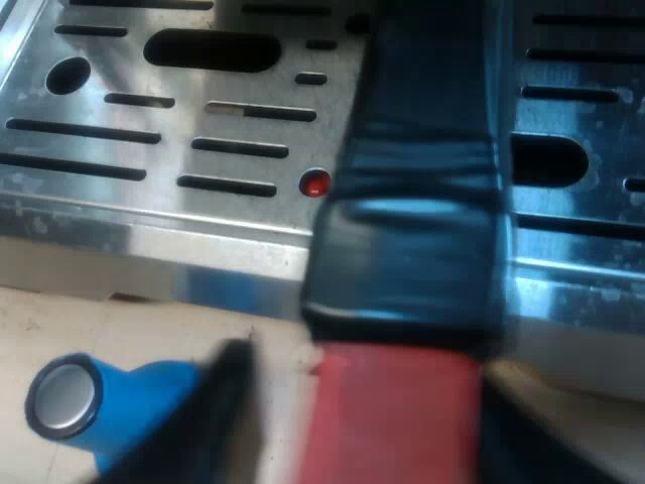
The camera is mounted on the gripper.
- the blue tamper at pixel (91, 402) distance from lens: 17.1 cm
- distance camera to the spot at (161, 96): 23.1 cm
- the drip tray at pixel (151, 131) distance from viewpoint: 22.5 cm
- camera depth of the spot at (267, 201): 20.4 cm
